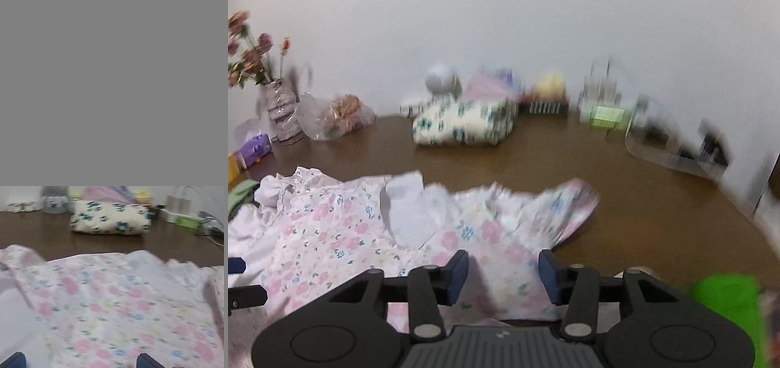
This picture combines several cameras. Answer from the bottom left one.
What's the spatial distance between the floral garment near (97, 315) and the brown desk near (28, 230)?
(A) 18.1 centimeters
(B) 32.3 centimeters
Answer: B
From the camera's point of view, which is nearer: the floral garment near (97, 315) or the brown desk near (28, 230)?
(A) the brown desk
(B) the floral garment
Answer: B
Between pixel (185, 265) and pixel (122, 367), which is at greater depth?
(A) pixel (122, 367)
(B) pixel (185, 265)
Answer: B
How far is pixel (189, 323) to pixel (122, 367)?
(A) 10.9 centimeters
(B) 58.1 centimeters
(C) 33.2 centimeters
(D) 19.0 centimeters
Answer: A
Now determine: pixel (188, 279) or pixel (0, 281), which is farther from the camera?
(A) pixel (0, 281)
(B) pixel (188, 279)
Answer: B
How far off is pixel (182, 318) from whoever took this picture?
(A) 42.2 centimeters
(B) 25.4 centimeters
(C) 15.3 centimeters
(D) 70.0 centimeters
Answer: B
